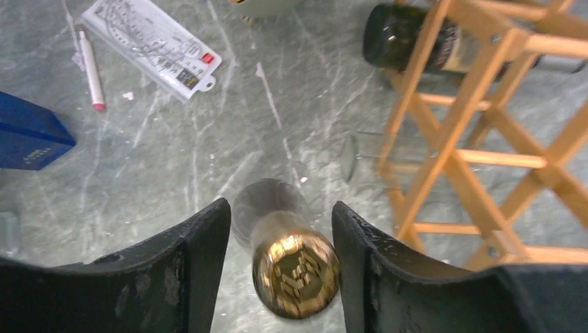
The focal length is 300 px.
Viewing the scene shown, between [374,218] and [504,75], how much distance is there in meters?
0.241

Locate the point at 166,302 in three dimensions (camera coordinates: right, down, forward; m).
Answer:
(-0.032, 0.034, 0.075)

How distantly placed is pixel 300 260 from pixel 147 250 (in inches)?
1.75

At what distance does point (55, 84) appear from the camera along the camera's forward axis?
383 mm

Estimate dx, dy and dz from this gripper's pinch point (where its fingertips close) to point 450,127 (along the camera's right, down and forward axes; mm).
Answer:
(142, -52, 108)

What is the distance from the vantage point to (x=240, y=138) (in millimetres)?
410

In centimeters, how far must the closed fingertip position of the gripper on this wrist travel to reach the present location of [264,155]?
26.8

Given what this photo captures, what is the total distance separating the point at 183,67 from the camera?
401 millimetres

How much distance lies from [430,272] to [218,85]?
39.6cm

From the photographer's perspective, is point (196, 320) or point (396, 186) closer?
point (196, 320)

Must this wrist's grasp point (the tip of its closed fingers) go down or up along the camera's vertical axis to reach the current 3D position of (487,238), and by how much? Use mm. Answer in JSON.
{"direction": "down", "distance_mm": 32}

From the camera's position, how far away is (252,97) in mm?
415

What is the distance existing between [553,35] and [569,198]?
15.8cm

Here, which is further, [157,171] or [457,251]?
[457,251]

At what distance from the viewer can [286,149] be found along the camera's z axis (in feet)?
1.369

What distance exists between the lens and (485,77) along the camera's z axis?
0.731 ft

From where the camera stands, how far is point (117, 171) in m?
0.387

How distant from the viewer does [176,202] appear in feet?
1.292

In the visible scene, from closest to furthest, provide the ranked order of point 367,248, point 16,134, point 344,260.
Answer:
point 367,248
point 344,260
point 16,134

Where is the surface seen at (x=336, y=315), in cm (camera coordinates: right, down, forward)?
(6.0, 20.3, 41.3)

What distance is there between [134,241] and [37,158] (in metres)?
0.147

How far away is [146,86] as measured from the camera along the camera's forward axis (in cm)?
39.8

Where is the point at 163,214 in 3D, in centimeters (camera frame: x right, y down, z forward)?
(-17.0, 6.1, 39.1)

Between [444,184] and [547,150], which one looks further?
[444,184]

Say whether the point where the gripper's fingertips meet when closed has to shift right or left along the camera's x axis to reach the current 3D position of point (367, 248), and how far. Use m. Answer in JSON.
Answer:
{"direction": "right", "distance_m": 0.027}

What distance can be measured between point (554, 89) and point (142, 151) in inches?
25.09

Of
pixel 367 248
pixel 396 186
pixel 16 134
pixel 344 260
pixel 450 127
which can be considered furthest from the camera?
pixel 396 186
